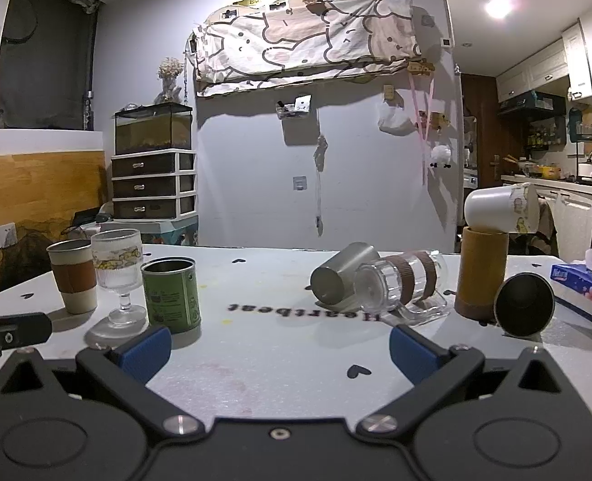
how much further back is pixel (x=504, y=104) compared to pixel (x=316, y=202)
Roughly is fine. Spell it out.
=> One hundred twenty-nine centimetres
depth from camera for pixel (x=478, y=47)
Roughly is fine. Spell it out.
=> Two hundred seven centimetres
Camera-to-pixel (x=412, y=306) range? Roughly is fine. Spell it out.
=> Forty-five centimetres
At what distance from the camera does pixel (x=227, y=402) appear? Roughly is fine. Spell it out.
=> Twenty-six centimetres
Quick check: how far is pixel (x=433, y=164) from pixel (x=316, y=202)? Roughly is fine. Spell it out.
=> Forty-eight centimetres
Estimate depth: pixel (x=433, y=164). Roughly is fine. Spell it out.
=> One hundred nineteen centimetres
